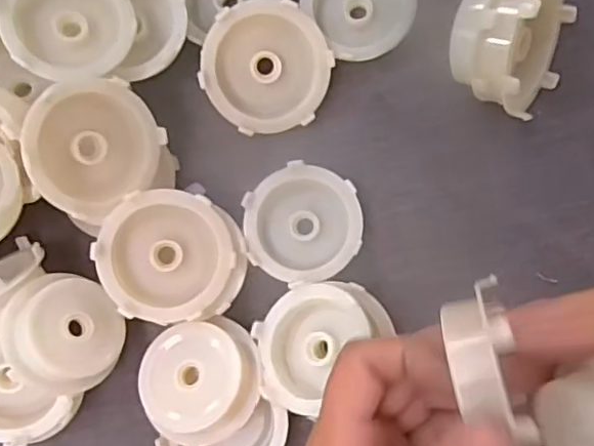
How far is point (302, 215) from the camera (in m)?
0.27
